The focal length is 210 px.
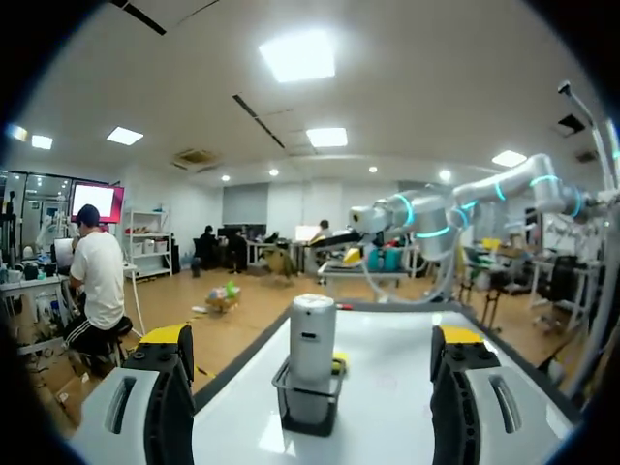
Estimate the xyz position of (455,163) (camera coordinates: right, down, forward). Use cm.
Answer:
(298.4, -162.9, 338.9)

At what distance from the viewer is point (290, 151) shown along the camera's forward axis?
3.688m

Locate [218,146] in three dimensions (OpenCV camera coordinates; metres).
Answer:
(-1.773, -1.711, 3.193)

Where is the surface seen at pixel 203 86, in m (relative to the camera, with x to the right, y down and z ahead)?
(-1.226, -1.693, 1.538)

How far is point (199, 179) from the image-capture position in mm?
4737

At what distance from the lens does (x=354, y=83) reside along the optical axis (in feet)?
5.647

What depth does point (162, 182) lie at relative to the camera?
376.9cm

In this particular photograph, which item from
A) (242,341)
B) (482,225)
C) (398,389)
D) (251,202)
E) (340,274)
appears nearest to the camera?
(398,389)

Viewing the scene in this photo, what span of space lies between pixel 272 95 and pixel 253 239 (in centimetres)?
404.2

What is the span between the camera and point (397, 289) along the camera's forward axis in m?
3.532

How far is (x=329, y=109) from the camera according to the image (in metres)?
2.286

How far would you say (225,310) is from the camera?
2386 millimetres

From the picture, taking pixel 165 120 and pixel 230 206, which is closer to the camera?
pixel 165 120

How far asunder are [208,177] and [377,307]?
534.3 centimetres

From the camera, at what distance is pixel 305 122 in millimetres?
2624

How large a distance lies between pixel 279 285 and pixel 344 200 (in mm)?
2623

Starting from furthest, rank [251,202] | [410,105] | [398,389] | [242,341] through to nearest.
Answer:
[251,202] > [410,105] > [242,341] > [398,389]

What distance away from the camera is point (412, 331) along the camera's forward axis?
49.5cm

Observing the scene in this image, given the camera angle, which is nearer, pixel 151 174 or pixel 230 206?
pixel 151 174

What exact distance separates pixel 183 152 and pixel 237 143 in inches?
47.49

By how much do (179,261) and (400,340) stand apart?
5324 millimetres

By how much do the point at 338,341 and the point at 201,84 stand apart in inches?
100.71

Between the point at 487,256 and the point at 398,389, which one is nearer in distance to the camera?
the point at 398,389
